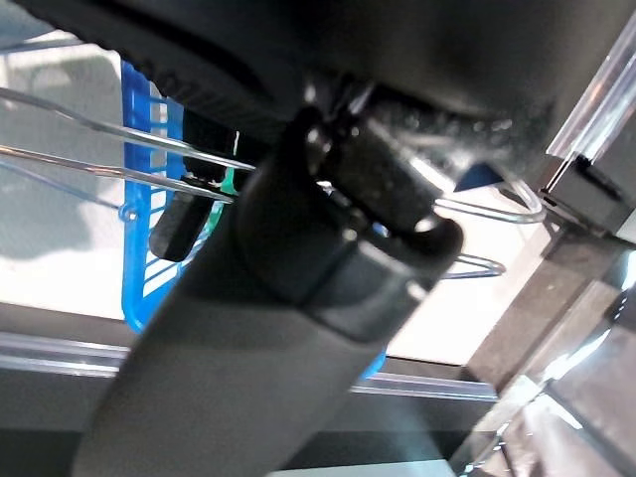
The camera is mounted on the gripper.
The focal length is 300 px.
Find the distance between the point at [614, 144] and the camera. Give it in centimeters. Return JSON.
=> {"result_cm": 54.9}
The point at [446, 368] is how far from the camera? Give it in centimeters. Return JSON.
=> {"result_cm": 100.0}
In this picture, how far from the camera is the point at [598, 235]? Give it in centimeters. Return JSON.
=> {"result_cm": 74.3}
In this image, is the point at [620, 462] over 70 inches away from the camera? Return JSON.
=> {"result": false}
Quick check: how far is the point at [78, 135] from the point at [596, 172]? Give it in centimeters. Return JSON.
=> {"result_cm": 92.0}
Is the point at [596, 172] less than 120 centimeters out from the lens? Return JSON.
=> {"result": true}
